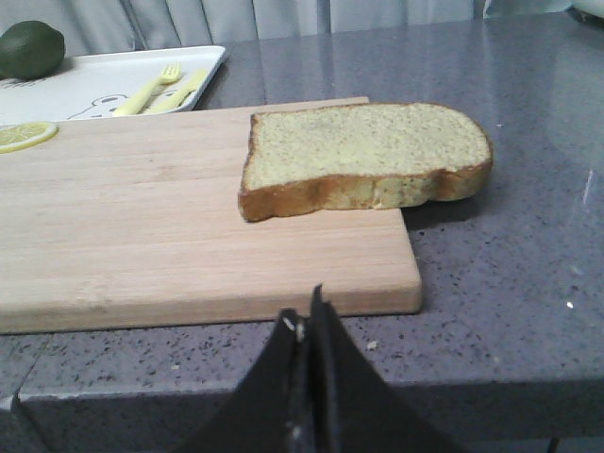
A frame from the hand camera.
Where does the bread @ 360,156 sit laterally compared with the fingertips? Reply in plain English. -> For the fingers to line up with the bread @ 360,156, the hand should shift 3.1 centimetres right.
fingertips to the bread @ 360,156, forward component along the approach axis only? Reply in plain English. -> Along the tool axis, the bread @ 360,156 sits beyond the tool tip by 16.2 centimetres.
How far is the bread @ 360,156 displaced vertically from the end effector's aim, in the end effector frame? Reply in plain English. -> In the wrist camera image, the vertical offset of the bread @ 360,156 from the gripper's pointing line is 1.0 centimetres up.
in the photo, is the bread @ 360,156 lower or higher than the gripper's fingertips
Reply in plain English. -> In the photo, the bread @ 360,156 appears higher than the gripper's fingertips.
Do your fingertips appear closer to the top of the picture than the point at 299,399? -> Yes.
